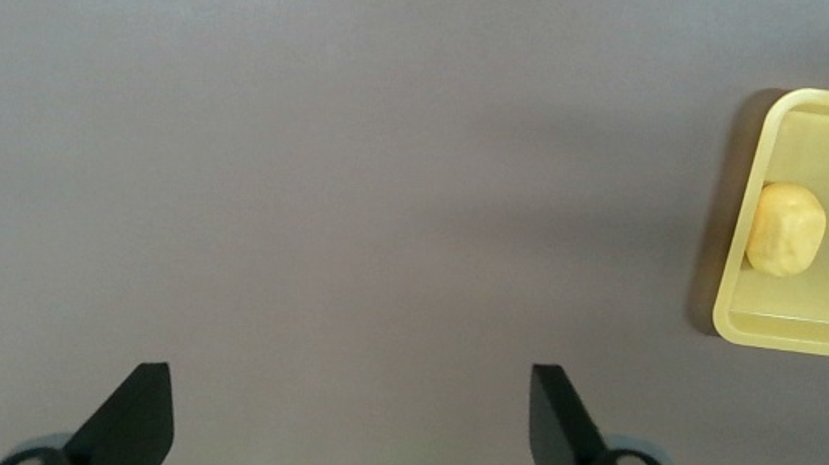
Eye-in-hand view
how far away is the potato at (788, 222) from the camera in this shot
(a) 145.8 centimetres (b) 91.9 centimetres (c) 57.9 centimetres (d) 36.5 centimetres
c
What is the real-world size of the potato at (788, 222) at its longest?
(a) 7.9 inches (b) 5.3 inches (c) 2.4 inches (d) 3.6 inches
d
